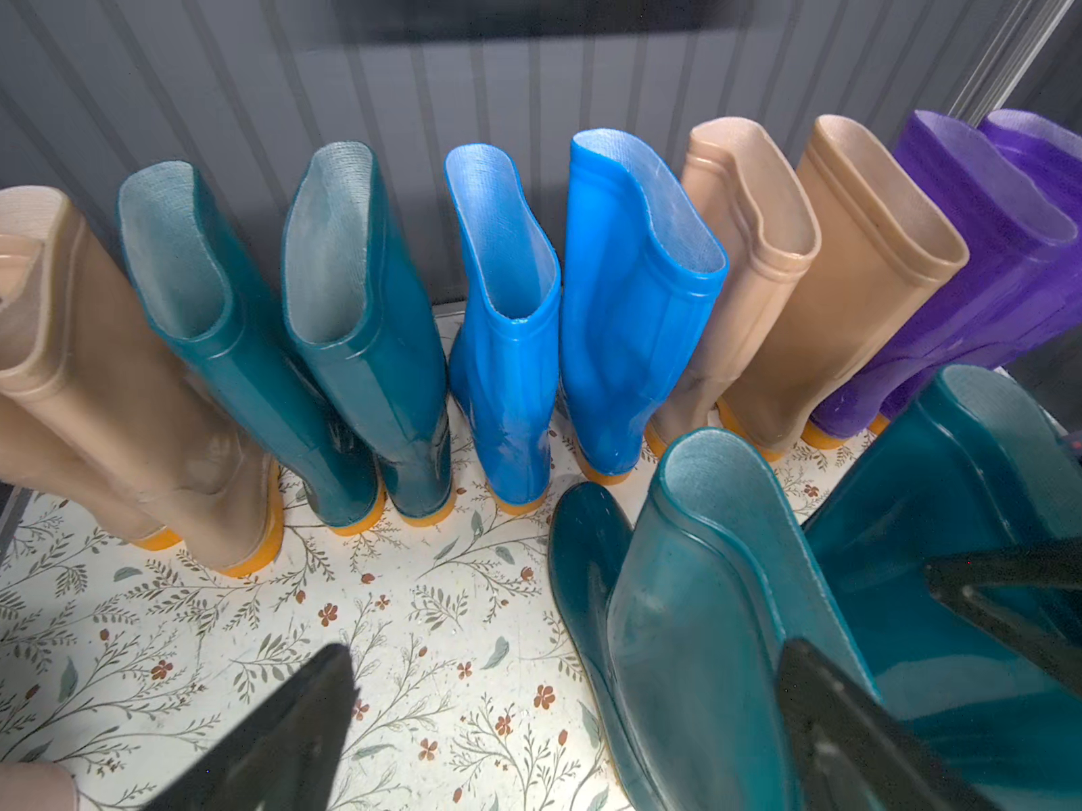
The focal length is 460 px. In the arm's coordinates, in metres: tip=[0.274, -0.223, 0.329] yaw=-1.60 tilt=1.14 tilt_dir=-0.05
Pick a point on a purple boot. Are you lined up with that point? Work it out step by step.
Purple boot: pixel (1010, 224)
Going straight down, the gripper lands at: (543, 751)
Gap right in the picture ≈ 0.284 m
Gap up in the picture ≈ 0.238 m
Picture right, in the arm's axes = (cos(yaw), sin(yaw)) = (cos(-1.60), sin(-1.60)) = (-0.029, -1.000)
Picture up, in the arm's axes = (-sin(yaw), cos(yaw)) = (1.000, -0.029)
Move = gap right × picture right + gap up × picture up = 0.284 × (-0.029, -1.000) + 0.238 × (1.000, -0.029) = (0.230, -0.291) m
Target = tip + move = (0.274, -0.223) + (0.230, -0.291) = (0.504, -0.514) m
Length of the move = √(0.230² + (-0.291)²) = 0.371 m
Lined up (within 0.02 m)? 0.371 ≥ 0.02, so no
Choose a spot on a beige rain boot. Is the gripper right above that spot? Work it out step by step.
Beige rain boot: pixel (893, 251)
Going straight down, the gripper lands at: (543, 751)
Gap right in the picture ≈ 0.210 m
Gap up in the picture ≈ 0.224 m
Picture right, in the arm's axes = (cos(yaw), sin(yaw)) = (cos(-1.60), sin(-1.60)) = (-0.029, -1.000)
Picture up, in the arm's axes = (-sin(yaw), cos(yaw)) = (1.000, -0.029)
Move = gap right × picture right + gap up × picture up = 0.210 × (-0.029, -1.000) + 0.224 × (1.000, -0.029) = (0.218, -0.216) m
Target = tip + move = (0.274, -0.223) + (0.218, -0.216) = (0.492, -0.439) m
Length of the move = √(0.218² + (-0.216)²) = 0.307 m
Lined up (within 0.02 m)? 0.307 ≥ 0.02, so no
